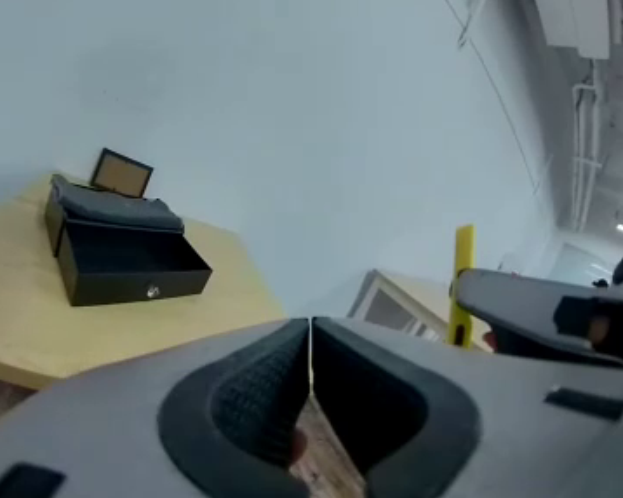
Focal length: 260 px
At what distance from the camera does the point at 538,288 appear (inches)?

4.6 in

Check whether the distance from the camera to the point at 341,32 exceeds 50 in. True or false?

false

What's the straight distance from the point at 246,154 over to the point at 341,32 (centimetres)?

55.5 cm

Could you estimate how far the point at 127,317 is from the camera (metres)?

0.338 m

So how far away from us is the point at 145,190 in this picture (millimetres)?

671 mm

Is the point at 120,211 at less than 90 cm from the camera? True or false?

true

